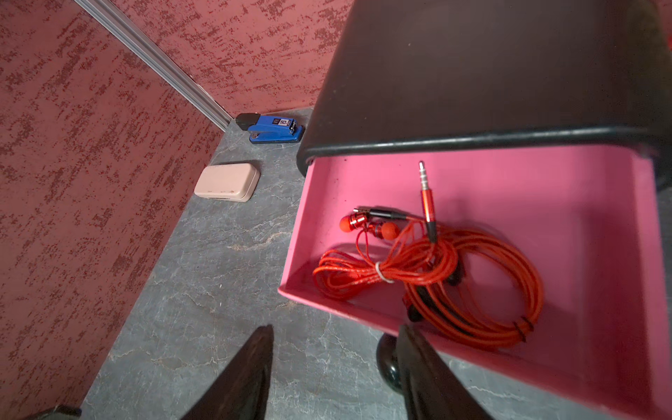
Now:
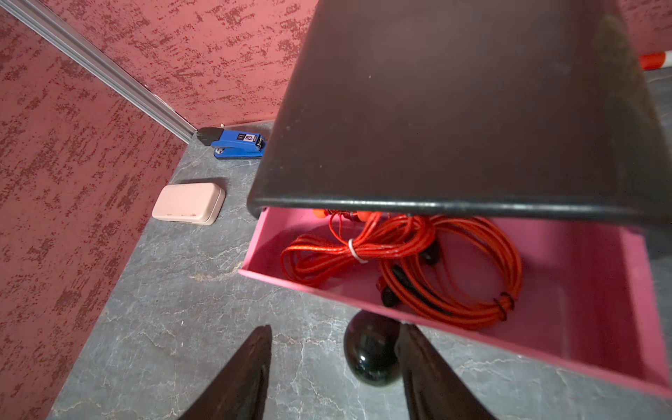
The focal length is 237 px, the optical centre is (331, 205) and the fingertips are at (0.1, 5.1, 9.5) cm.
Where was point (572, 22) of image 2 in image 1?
out of view
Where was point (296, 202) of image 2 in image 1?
[343, 148]
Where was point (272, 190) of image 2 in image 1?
[322, 140]
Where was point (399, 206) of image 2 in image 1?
[434, 144]
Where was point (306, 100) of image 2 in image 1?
[350, 69]
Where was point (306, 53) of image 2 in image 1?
[348, 33]
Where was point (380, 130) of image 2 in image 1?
[418, 86]
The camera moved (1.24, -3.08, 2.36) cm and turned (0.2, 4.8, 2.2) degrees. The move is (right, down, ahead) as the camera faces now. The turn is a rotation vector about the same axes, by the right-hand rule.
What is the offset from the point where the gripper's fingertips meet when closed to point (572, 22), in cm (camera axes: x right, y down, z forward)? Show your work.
Same point in image 1: out of view, so can't triangulate
Depth by eye ≈ 9.8 cm
Right of the camera ≈ 10.1 cm
Down from the camera ≈ -7.1 cm
From the fingertips = (right, down, depth) - fingertips = (10.1, -7.1, 9.8) - (0.1, 5.1, 9.5) = (10.0, -12.2, 0.3) cm
Is that point where the fingertips would close? no
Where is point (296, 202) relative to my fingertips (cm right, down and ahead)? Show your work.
Same point in image 1: (343, 148)
Lens distortion: small, but non-square pixels can throw off triangulation
Depth by eye ≈ 12.4 cm
Right of the camera = (x - centre x) * depth / focal length = (296 - 331) * 12.4 / 237 = -1.8 cm
Down from the camera = (y - centre y) * depth / focal length = (202 - 205) * 12.4 / 237 = -0.2 cm
From the fingertips = (right, down, depth) - fingertips = (-1.8, -0.2, 12.4) - (0.1, 5.1, 9.5) = (-1.9, -5.3, 2.9) cm
Is that point where the fingertips would close? no
